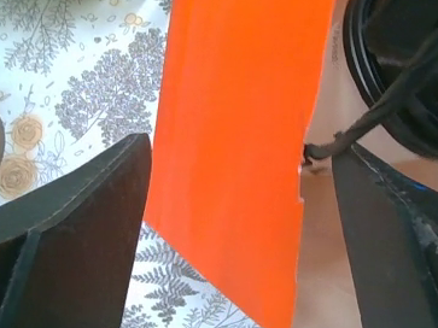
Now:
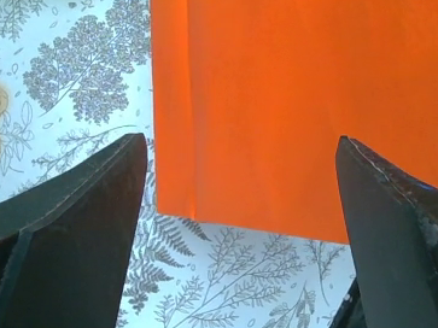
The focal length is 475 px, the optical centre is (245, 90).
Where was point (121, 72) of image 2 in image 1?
[144, 101]
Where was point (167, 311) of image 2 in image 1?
[194, 323]
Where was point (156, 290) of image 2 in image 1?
[183, 303]
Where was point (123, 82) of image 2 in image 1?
[146, 110]
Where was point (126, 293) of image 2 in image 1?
[155, 307]
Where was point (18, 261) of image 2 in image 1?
on the gripper
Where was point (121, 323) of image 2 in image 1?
out of view
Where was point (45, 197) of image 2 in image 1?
on the gripper
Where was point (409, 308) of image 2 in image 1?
on the gripper
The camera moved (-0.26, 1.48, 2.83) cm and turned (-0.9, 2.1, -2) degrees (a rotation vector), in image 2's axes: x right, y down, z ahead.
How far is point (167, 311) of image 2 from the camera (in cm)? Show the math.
Same point in image 1: (194, 323)
Lens distortion: small
Corrected for the turn = (194, 323) rotated by (0.9, -2.1, 2) degrees = (169, 313)
Parallax in x = 169 - 167 = 2 px, too small to triangulate
Estimated depth ≈ 39.2 cm
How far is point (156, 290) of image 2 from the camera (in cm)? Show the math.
Same point in image 1: (183, 303)
Lens distortion: small
Corrected for the turn = (183, 303) rotated by (0.9, -2.1, 2) degrees = (158, 293)
Parallax in y = 293 - 290 = 3 px, too small to triangulate
Estimated depth ≈ 39.3 cm
